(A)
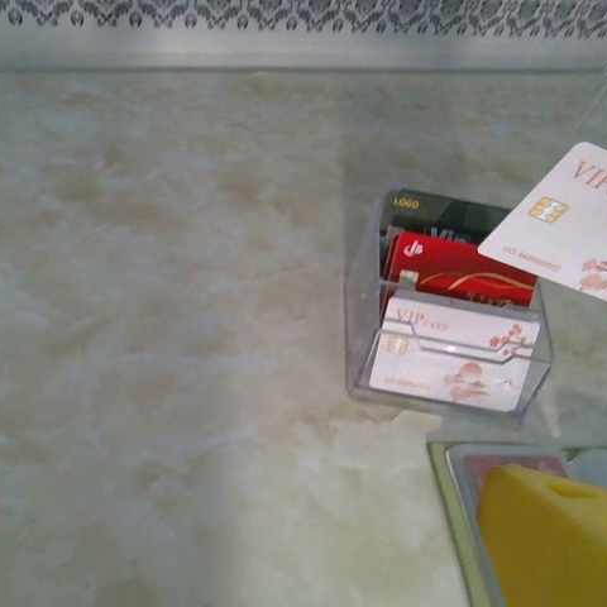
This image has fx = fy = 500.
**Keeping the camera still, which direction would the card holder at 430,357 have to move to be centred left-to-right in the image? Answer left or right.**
left

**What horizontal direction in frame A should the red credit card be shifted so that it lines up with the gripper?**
left

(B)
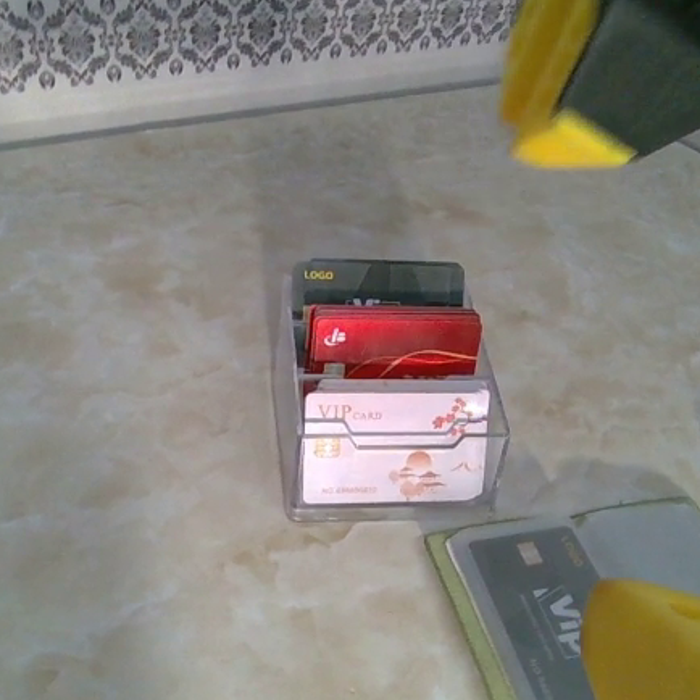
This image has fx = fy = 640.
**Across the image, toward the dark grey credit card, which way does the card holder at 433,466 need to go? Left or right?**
right

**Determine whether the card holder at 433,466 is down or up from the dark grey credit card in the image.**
up

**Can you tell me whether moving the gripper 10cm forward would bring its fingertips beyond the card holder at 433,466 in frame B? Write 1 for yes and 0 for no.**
0

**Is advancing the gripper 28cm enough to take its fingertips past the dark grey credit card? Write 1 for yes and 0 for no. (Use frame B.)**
1

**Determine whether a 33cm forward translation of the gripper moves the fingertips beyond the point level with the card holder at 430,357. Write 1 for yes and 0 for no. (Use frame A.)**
1

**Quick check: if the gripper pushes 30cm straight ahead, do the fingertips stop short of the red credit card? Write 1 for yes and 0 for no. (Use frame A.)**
0

